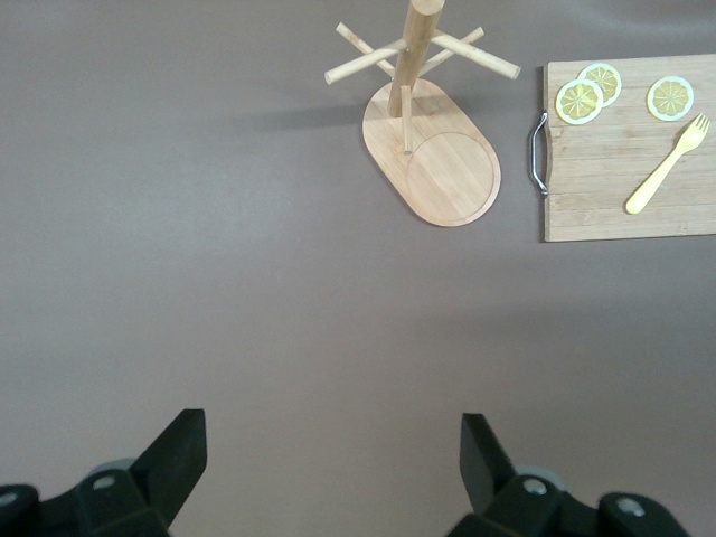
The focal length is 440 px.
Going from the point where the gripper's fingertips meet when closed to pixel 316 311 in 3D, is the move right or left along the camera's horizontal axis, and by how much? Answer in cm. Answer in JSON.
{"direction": "left", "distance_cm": 5.4}

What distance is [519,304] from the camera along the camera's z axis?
618 mm

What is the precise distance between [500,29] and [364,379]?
52.1cm

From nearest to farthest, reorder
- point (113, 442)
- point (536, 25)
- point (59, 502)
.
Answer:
point (59, 502) → point (536, 25) → point (113, 442)

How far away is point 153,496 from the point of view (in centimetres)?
11.5

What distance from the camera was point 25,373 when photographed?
24.44 inches

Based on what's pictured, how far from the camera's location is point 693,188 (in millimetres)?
589

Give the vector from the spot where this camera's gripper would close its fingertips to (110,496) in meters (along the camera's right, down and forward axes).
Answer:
(-0.048, -0.010, -0.064)

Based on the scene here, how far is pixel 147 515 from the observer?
87mm

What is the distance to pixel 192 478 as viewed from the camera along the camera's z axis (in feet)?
0.47

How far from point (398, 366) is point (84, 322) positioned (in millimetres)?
455

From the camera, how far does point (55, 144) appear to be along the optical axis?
0.59m

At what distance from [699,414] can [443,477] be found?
1.272ft

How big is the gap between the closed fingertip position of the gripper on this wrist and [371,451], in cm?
51.1

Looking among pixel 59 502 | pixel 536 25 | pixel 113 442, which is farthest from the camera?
pixel 113 442

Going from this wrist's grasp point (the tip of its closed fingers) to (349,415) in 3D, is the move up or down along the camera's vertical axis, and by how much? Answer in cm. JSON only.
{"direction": "down", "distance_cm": 14.5}

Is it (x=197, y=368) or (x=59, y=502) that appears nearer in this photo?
(x=59, y=502)

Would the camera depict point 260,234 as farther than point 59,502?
Yes

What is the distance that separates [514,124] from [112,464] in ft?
2.48

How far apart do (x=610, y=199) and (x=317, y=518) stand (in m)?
0.62

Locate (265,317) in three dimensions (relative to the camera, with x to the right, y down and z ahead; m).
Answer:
(-0.136, 0.062, 0.617)

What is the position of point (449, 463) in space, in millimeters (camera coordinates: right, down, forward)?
(129, 281, 637)

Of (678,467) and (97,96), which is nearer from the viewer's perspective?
(97,96)

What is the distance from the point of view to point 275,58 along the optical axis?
1.930 ft

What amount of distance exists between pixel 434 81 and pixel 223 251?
1.233 feet

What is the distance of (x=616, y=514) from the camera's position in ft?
0.31

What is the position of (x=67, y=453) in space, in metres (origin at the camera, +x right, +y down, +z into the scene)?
(-0.432, 0.265, 0.631)
